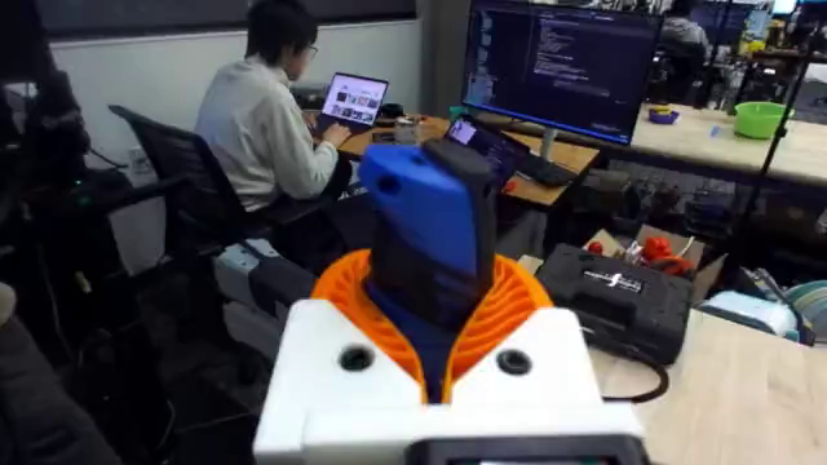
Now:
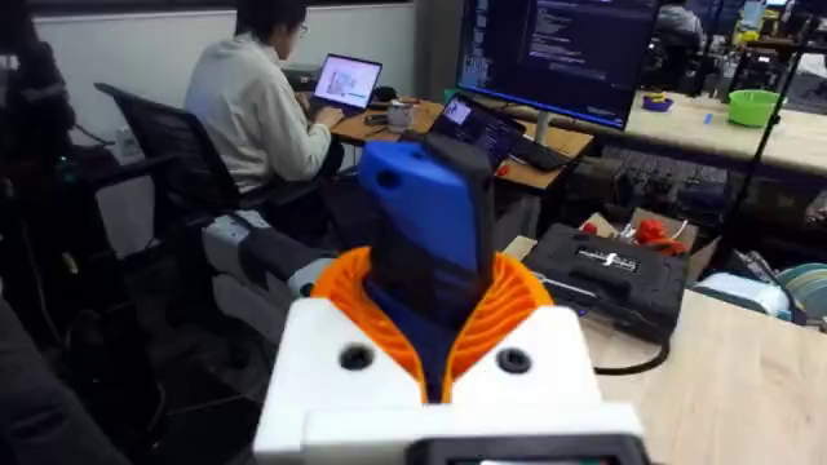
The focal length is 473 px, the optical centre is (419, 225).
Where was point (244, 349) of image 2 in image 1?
[252, 365]
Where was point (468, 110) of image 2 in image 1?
[473, 130]
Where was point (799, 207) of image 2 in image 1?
[809, 218]
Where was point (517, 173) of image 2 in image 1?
[524, 189]
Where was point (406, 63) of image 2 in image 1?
[413, 81]
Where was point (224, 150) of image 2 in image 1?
[232, 170]
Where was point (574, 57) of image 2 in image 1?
[578, 74]
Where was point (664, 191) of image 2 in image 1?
[672, 204]
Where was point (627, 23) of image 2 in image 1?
[630, 41]
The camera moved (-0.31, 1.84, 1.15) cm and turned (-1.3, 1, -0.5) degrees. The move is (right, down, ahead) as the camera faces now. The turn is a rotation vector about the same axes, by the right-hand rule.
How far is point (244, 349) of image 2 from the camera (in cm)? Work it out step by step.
Same point in image 1: (252, 365)
Lens distortion: small
With the camera's turn undone = (252, 365) rotated by (1.3, -1, 0.5) degrees = (243, 353)
Disparity in y = 353 - 349 = 4 px, too small to triangulate
Estimated depth ≈ 183.2 cm
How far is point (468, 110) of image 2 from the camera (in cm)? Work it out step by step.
Same point in image 1: (473, 130)
Lens distortion: small
With the camera's turn undone = (473, 130) rotated by (1.3, -1, 0.5) degrees = (466, 119)
Disparity in y = 119 - 110 = 9 px, too small to triangulate
Estimated depth ≈ 109.8 cm
